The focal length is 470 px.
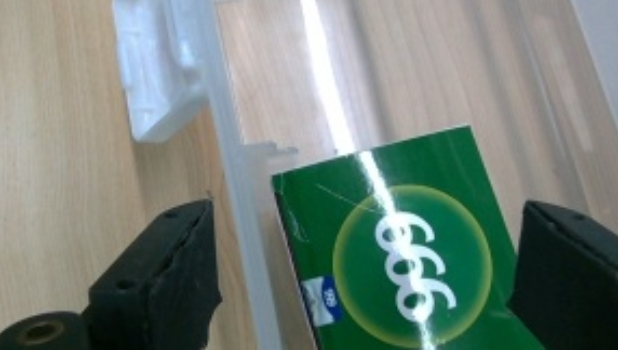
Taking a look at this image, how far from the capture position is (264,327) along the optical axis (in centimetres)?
13.3

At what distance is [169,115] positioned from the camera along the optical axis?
0.563ft

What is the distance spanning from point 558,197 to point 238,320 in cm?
18.1

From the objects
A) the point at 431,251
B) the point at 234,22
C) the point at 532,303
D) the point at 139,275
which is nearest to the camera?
the point at 139,275

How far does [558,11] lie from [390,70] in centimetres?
11.4

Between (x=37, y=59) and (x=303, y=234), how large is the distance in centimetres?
18.3

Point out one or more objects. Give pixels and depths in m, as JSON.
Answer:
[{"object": "small green box", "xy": [409, 284], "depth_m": 0.155}]

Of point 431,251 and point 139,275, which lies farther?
point 431,251

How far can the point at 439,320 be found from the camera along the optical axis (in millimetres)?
153

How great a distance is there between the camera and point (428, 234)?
16.0 centimetres

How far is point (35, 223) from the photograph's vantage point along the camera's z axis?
0.23 meters

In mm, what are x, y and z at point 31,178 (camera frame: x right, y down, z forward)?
(-134, 2, 232)

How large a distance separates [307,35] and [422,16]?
0.07 meters

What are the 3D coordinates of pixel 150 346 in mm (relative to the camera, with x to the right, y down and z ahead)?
(-23, 25, 68)

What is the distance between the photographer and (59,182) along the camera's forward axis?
0.23 meters

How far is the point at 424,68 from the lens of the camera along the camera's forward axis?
0.868 ft

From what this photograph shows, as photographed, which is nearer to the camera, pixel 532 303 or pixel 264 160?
pixel 532 303

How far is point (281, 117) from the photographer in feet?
0.82
